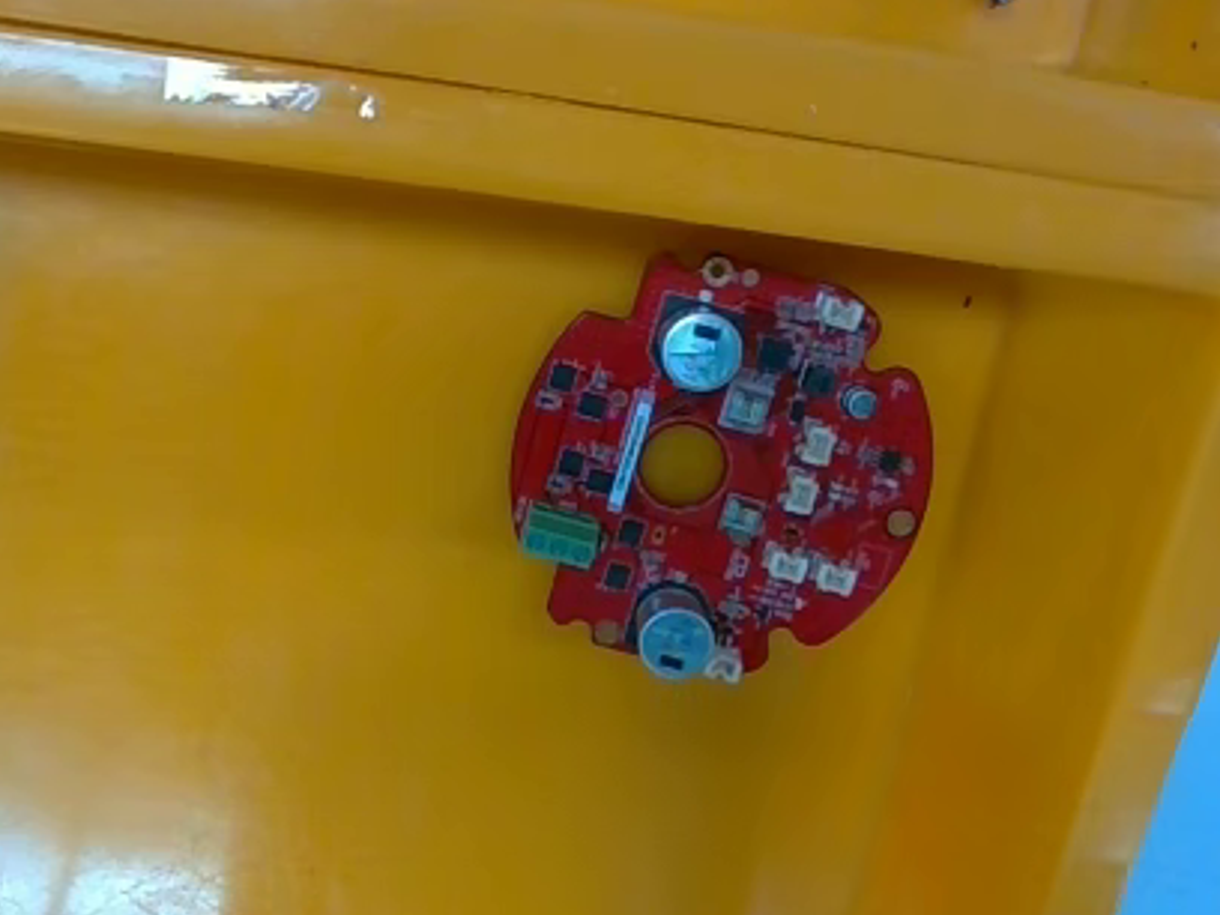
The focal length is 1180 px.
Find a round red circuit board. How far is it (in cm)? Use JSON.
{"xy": [820, 482], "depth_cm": 25.9}
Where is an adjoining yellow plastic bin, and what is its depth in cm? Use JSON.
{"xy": [204, 109], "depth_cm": 17.6}
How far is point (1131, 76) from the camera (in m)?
0.235
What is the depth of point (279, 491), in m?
0.262
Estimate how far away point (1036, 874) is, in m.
0.239
